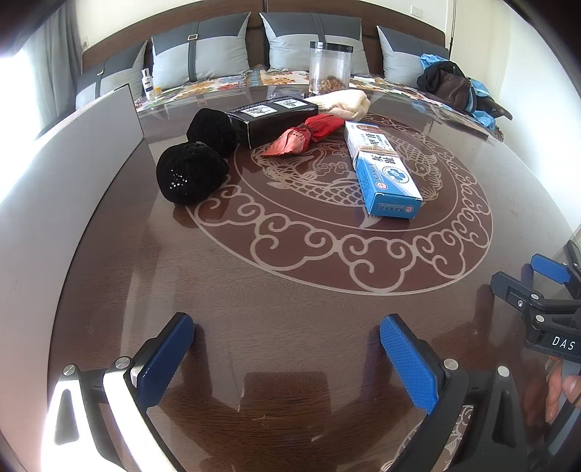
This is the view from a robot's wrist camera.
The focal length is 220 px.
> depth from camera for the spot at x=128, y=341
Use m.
Roughly 0.105m.
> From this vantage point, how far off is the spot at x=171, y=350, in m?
Depth: 0.084m.
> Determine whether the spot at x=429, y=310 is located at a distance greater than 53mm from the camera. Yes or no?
Yes.
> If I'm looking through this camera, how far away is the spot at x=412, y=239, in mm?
Its depth is about 150mm.
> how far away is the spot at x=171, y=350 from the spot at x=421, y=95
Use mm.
The distance is about 1364mm.
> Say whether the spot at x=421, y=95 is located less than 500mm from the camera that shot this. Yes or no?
No.
